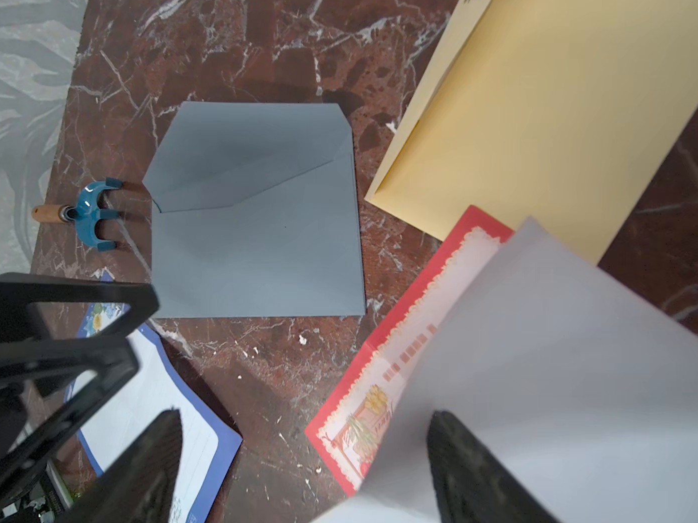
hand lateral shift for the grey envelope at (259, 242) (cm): left: 3.5
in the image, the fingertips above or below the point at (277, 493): above
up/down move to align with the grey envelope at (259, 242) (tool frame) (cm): down: 3.0
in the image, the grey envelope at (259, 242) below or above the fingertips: above
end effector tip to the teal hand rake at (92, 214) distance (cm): 39.1
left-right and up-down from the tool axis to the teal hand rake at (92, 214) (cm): left: 24.7, down: 6.8
